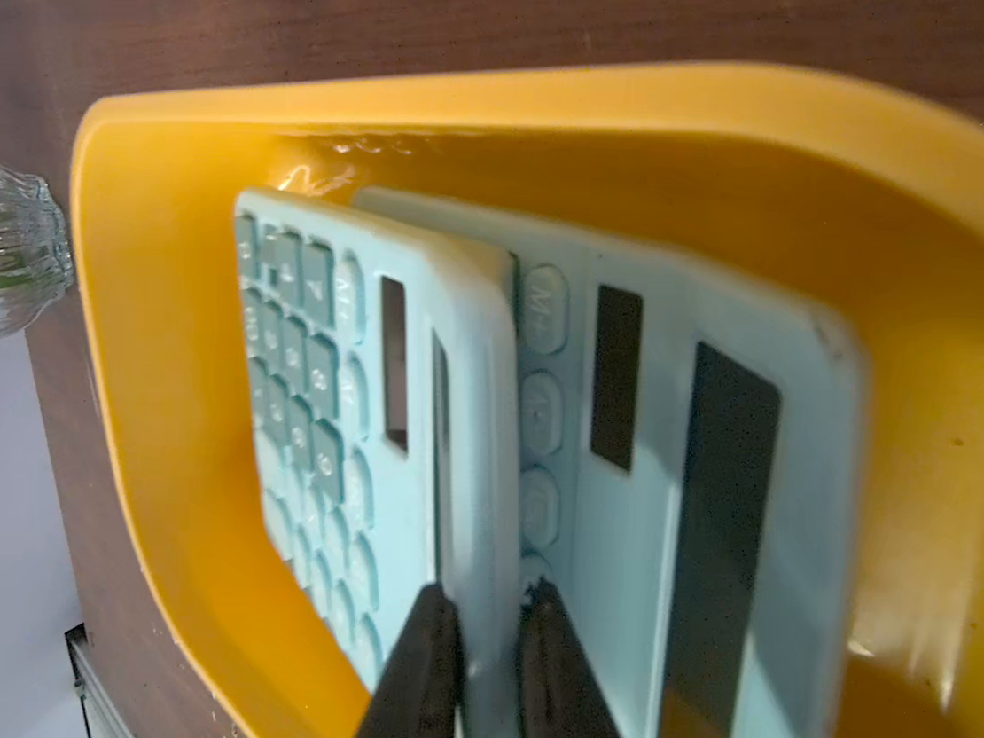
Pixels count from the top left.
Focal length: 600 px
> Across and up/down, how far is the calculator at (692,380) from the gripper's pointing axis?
right: 3.1 cm; up: 3.6 cm
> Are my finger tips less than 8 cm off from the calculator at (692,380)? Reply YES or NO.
YES
